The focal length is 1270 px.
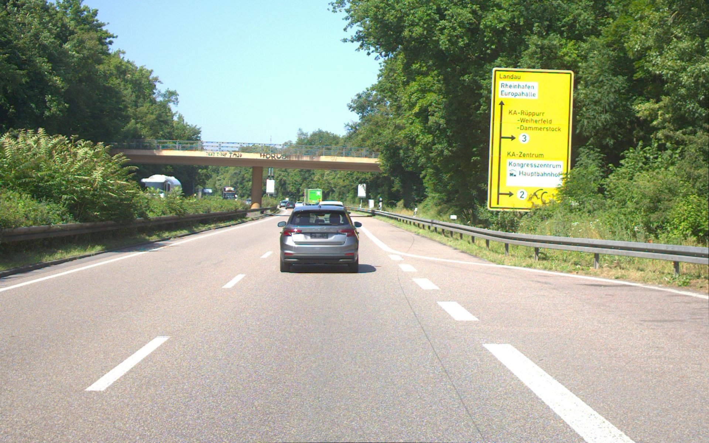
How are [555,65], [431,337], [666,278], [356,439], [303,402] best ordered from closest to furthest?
[356,439]
[303,402]
[431,337]
[666,278]
[555,65]

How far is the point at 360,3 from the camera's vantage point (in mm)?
53657

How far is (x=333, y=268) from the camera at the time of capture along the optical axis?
92.4 feet

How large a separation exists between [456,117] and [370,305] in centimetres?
4555

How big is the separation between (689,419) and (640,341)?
5354 millimetres

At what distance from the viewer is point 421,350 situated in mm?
13200

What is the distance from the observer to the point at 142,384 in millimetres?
10360

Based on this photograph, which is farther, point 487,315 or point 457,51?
point 457,51

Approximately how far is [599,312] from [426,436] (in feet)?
33.0

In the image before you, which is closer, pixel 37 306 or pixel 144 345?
pixel 144 345

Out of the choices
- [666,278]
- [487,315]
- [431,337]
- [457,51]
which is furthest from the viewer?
[457,51]

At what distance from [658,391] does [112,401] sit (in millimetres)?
4392

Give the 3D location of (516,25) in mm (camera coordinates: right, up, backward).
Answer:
(6545, 7585, -50476)

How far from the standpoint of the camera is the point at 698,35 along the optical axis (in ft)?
125

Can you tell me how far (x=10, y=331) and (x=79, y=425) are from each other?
631 cm

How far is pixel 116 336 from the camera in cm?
1403

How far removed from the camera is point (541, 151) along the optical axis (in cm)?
4718

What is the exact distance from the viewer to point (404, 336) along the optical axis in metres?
14.4

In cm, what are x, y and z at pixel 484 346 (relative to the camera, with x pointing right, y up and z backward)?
(141, -138, -1351)

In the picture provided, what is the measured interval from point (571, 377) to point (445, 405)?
2.09 m

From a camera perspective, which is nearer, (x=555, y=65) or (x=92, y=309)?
(x=92, y=309)

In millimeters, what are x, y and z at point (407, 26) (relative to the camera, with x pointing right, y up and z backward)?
(2273, 7762, -51862)

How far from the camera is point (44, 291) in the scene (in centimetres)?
2065
